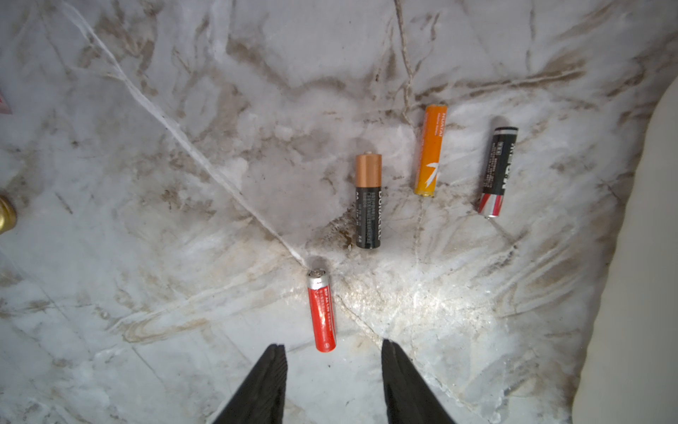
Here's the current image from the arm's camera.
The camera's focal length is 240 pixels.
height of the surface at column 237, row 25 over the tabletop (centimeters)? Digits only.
0.0
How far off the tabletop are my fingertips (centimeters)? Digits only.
5.9
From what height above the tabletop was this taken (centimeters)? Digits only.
14.1
